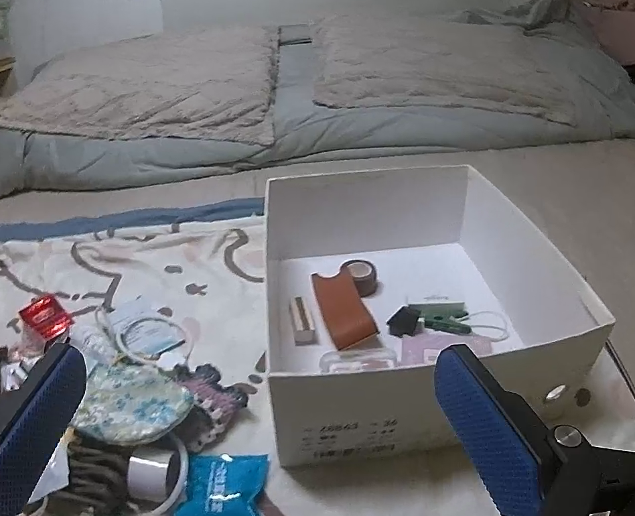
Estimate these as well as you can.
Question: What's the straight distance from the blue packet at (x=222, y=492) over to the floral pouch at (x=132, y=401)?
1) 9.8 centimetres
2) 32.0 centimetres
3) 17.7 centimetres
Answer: 1

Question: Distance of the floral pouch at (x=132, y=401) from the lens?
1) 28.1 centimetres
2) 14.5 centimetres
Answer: 1

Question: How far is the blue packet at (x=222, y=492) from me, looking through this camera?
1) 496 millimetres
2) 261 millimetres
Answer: 2

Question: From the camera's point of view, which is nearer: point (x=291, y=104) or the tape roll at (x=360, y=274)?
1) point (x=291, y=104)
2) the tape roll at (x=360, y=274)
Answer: 2

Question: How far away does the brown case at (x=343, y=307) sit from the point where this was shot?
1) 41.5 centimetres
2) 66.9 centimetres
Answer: 1

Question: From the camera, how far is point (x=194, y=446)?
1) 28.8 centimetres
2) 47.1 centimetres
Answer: 1

